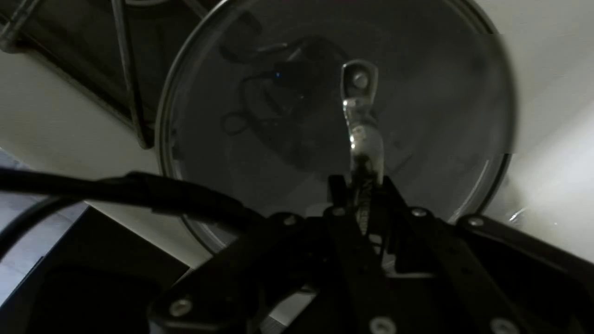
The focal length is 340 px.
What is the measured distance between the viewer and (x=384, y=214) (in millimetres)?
146

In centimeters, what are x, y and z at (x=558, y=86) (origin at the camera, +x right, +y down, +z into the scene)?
(24.7, -7.8, 32.4)

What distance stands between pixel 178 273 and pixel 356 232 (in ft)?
1.70

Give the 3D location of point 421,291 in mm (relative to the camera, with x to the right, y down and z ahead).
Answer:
(33, 33, 91)

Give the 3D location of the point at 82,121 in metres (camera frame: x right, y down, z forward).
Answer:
(-0.167, -0.037, 0.263)

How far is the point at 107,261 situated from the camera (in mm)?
528

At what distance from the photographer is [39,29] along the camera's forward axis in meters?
0.24

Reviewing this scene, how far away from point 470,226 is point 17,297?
0.67 metres

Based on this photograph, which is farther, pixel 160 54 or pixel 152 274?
pixel 152 274

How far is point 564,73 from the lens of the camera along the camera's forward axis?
32.0 cm

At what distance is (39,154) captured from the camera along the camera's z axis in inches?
10.31

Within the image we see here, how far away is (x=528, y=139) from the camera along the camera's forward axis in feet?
1.13

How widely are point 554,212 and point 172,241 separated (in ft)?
1.36

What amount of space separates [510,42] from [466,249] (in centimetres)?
27.6

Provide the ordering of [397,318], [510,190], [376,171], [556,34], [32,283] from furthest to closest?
[32,283] → [510,190] → [556,34] → [376,171] → [397,318]

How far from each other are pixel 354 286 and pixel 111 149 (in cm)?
25.8

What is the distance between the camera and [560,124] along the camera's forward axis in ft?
1.12

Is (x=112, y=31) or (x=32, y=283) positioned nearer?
(x=112, y=31)

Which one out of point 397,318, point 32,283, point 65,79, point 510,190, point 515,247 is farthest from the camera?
point 32,283

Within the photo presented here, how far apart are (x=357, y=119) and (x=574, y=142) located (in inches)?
12.85

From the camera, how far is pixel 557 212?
389 millimetres

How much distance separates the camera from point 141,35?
0.26 meters

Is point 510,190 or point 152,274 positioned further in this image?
point 152,274
